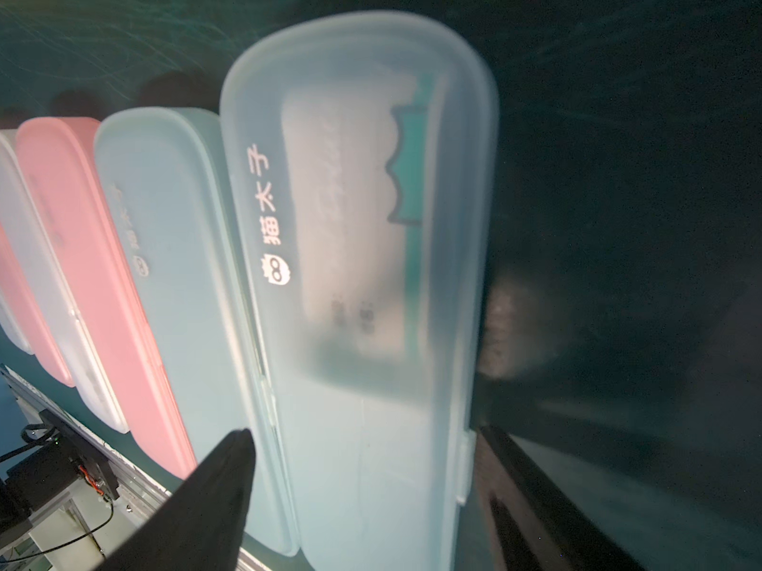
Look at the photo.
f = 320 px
Using the camera on my hand, how far up or down is the outermost teal case at (367, 248) from where I point (centimetres)? Answer in JSON. Positive means up.

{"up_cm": 5.6}

How far past the fingertips, in the pointing direction, is the outermost teal case at (367, 248) (centimetres)? Answer in JSON.

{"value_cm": 1.2}

How far apart sideways are the gripper tips and the outermost teal case at (367, 248), and in what direction (centimetres)? Answer in JSON. Count right as positive.

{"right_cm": -0.2}

